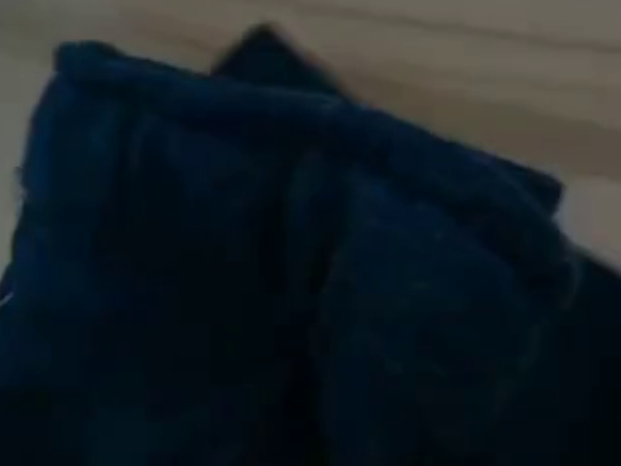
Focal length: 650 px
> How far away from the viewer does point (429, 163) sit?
about 16.9 cm
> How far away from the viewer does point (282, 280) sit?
about 17.7 cm
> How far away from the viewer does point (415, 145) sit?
about 17.2 cm
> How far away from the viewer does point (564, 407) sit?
about 17.0 cm
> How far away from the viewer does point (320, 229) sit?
about 17.5 cm
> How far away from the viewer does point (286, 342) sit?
about 17.0 cm
